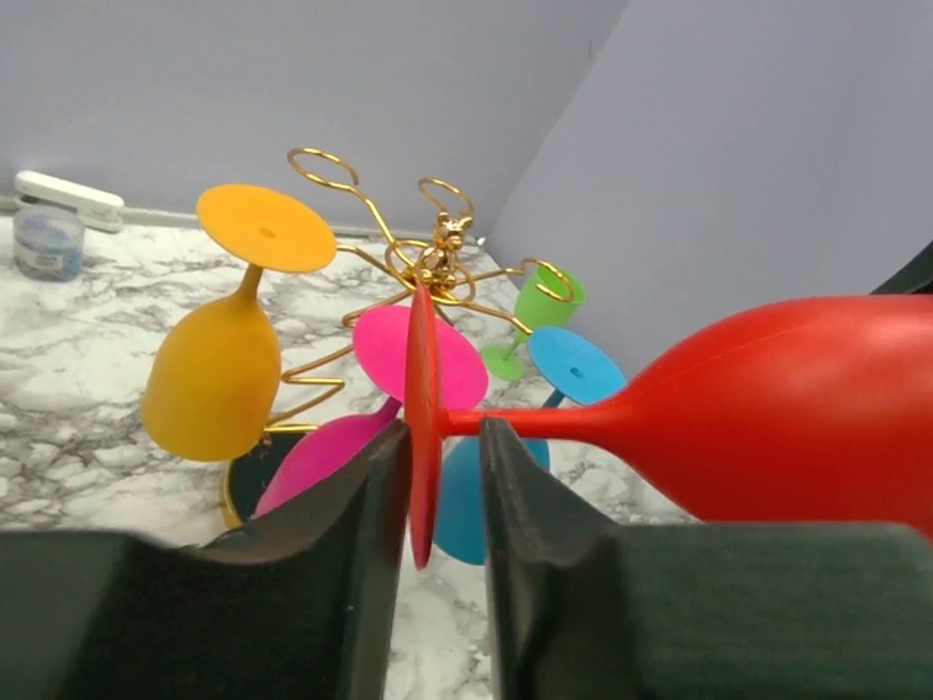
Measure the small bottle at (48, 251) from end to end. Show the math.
True size ≈ 7.5 cm
Edge pixels: (48, 206), (48, 280)
Apparent size = 280 − 206 = 74 px
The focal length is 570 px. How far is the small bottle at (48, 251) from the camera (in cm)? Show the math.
Distance from the camera = focal length × true size ÷ apparent size = 570 × 7.5 ÷ 74 = 57.8 cm
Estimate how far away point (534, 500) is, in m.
0.089
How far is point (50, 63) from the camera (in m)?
0.576
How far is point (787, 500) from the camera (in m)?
0.149
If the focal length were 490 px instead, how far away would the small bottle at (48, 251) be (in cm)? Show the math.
Distance from the camera = focal length × true size ÷ apparent size = 490 × 7.5 ÷ 74 = 49.7 cm
